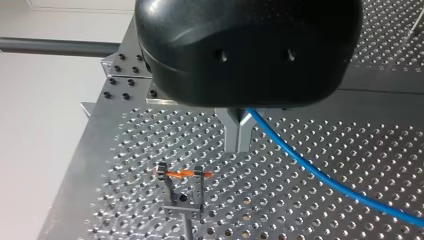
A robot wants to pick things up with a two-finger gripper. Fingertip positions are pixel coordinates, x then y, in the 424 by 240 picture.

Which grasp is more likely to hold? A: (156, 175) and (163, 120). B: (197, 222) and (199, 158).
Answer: B

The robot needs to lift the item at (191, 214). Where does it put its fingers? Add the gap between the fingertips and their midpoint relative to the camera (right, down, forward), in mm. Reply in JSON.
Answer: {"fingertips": [[179, 155], [194, 228]], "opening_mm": 61, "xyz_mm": [-22, 44, 226]}

